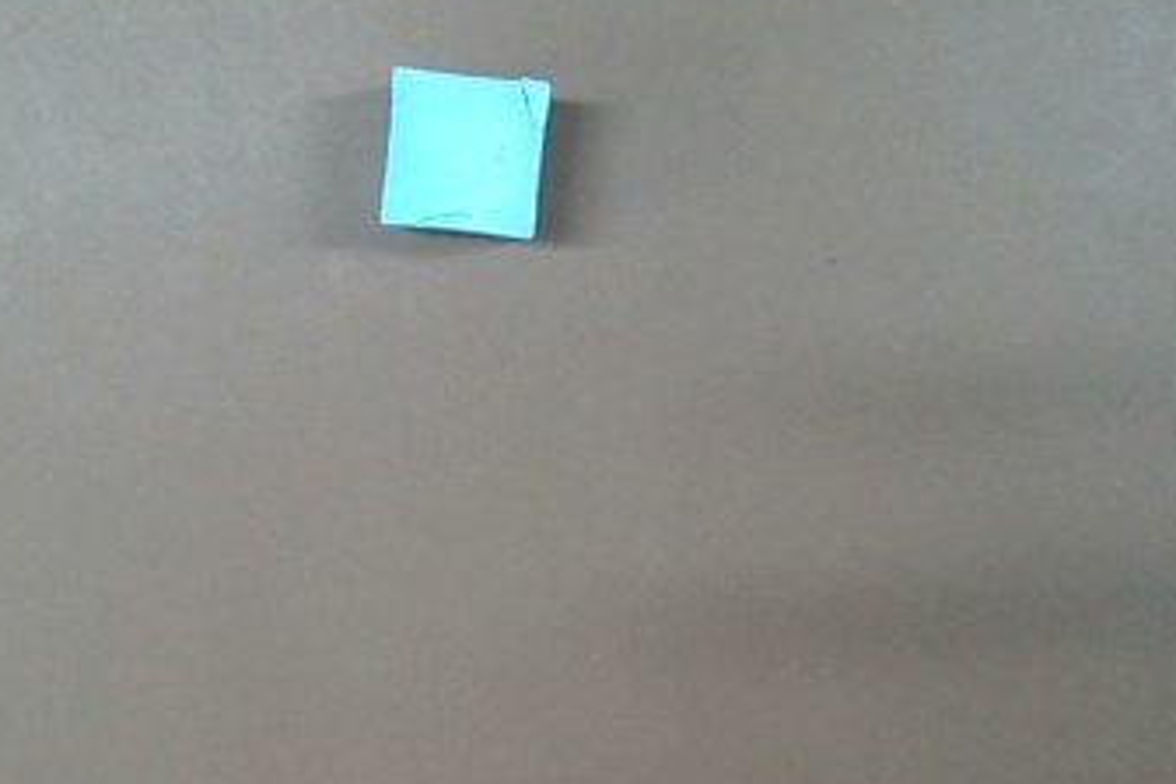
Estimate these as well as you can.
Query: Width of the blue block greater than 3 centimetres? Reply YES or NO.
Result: YES
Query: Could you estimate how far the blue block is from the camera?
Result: 52.6 centimetres
